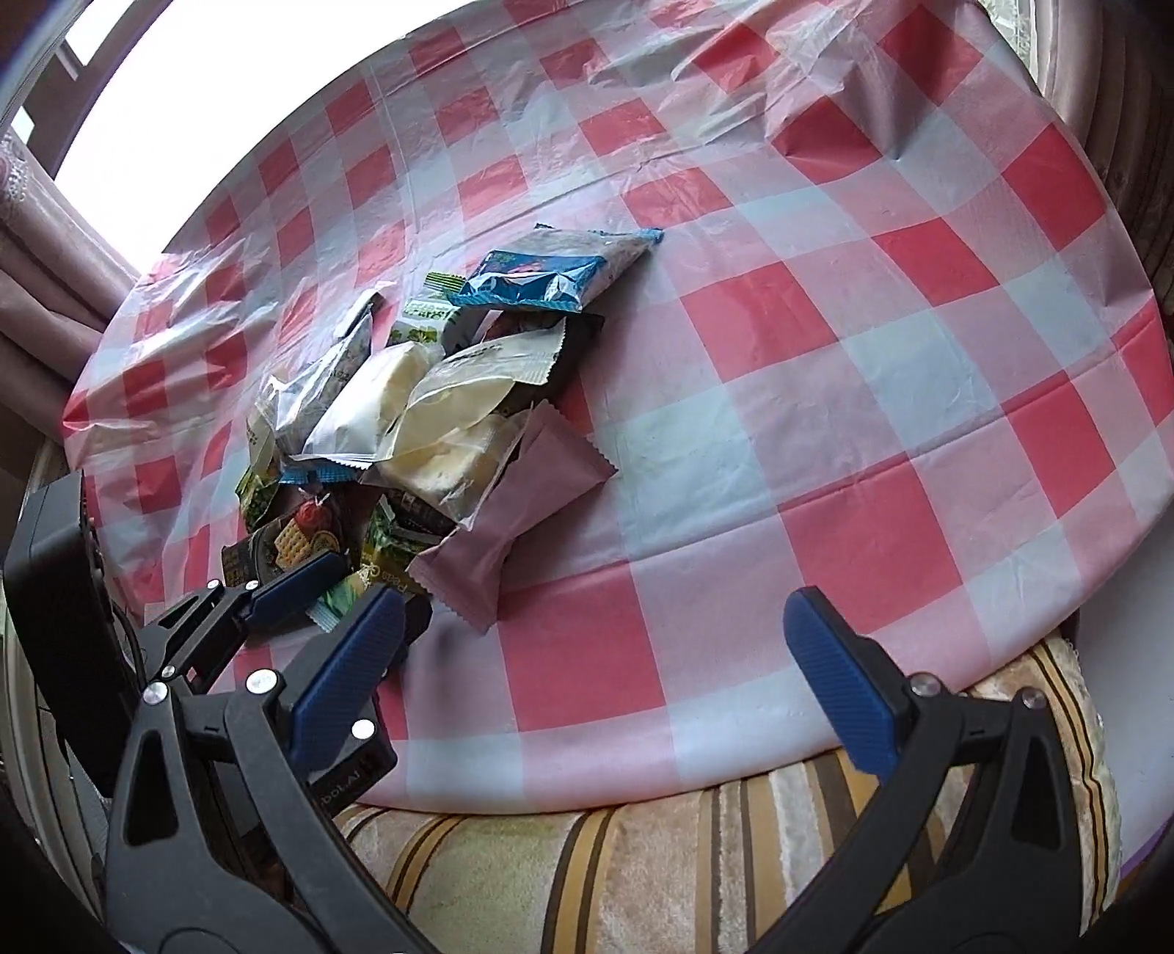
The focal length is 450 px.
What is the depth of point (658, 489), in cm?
17.0
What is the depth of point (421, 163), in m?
0.333
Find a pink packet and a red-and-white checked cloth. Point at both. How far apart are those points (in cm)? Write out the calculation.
Pink packet: at (556, 468), depth ≈ 16.7 cm
Red-and-white checked cloth: at (882, 372), depth ≈ 15.7 cm
Offset in the image plane ≈ 13.8 cm
Depth offset = 16.7 − 15.7 = 1.0 cm
Total distance = √(offset in the image plane² + depth offset²) = √(13.8² + 1.0²) = 13.8 cm
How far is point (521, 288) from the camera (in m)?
0.193
